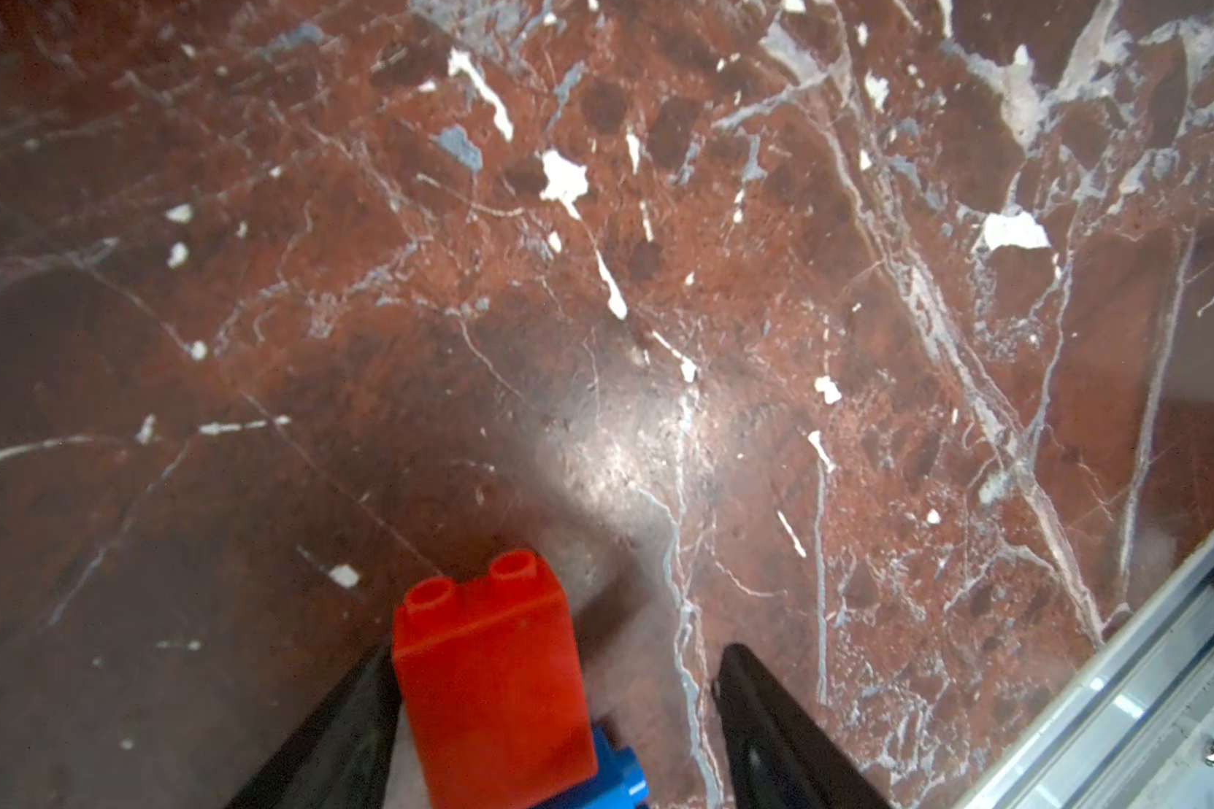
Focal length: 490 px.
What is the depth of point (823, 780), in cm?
6.2
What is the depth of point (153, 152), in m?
0.077
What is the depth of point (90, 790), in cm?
8.6
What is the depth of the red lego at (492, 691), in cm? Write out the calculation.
True span ≈ 3.1 cm
Endpoints: (407, 714), (579, 668)
Span in the image = √((579 − 407)² + (714 − 668)²) = 178 px
Depth = focal length × true span / span in the image = 490 × 3.1 / 178 = 8.5 cm
